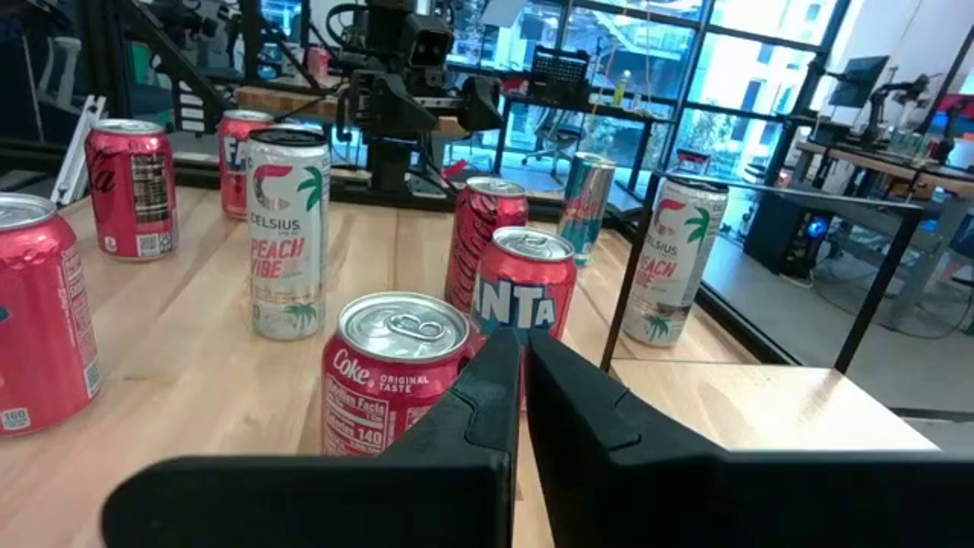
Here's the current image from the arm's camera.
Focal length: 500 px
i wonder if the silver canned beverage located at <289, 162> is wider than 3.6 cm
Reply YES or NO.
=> YES
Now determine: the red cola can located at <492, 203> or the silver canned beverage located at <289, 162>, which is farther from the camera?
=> the red cola can
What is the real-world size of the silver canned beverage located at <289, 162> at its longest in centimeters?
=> 15.8 cm
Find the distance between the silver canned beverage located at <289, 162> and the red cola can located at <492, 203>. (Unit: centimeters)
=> 16.5 cm
